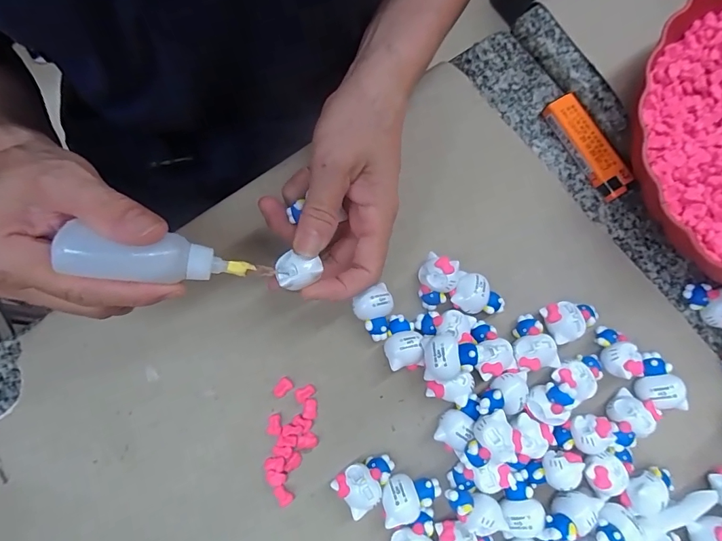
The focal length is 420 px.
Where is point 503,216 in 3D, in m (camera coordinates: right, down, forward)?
(0.095, -0.036, 0.278)

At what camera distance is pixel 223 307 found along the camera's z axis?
10.78 inches

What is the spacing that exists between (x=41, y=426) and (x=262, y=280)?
157 millimetres

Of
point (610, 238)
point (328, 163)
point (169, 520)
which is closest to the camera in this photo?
point (328, 163)

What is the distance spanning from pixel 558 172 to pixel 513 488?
0.212 meters

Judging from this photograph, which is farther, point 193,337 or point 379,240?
point 193,337

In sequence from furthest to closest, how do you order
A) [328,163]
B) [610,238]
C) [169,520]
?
[610,238]
[169,520]
[328,163]

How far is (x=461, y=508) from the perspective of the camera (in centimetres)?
23.0

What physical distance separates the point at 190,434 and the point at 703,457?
31.8 cm

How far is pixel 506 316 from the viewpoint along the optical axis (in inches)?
10.67

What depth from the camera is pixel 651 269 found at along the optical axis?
0.931 ft

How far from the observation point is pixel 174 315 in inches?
10.67

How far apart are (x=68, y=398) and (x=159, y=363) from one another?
2.26 inches

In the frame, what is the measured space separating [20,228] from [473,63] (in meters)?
0.302

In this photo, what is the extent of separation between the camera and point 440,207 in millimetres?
288

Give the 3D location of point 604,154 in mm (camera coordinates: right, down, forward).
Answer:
(168, -79, 287)

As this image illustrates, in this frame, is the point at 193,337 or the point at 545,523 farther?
the point at 193,337

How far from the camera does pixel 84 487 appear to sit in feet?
0.824

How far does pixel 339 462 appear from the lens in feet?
0.835

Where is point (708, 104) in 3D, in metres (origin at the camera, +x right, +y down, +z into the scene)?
(0.238, -0.114, 0.285)

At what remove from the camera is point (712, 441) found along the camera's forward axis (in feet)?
0.849

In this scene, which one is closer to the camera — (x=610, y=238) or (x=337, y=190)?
(x=337, y=190)

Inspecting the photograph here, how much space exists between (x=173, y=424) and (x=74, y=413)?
0.197 feet
